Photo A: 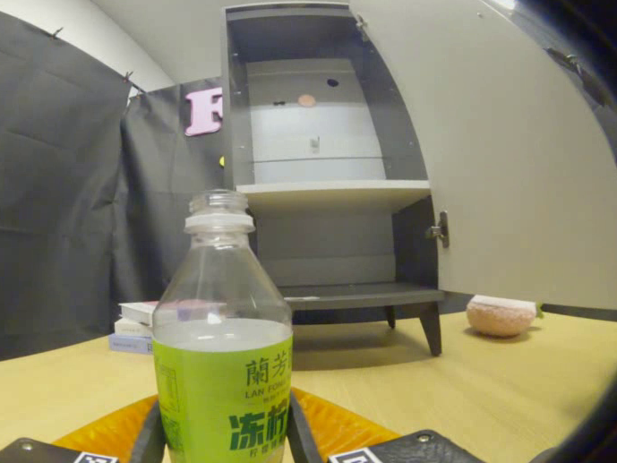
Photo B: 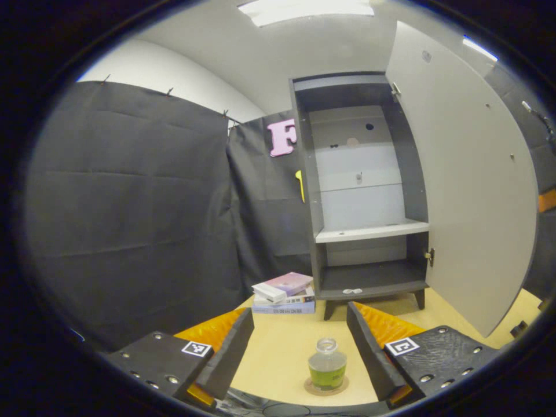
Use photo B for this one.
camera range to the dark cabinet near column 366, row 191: 9.7 inches
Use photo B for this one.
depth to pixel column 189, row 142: 14.6 inches
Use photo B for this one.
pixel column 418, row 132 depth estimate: 5.1 inches
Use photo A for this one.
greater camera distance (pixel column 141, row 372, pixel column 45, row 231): pixel column 45, row 231
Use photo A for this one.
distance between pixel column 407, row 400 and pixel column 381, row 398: 0.5 inches
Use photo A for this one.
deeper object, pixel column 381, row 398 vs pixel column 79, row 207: pixel column 79, row 207
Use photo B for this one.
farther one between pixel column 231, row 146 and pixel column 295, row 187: pixel column 231, row 146
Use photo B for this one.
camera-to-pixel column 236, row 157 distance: 18.3 inches
